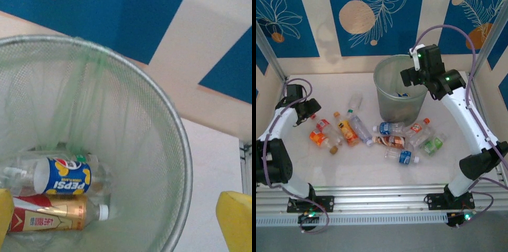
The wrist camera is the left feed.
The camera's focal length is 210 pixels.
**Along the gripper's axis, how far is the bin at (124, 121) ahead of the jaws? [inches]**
Around 8.0 in forward.

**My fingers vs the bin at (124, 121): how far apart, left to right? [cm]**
Just about 1.4 cm right.

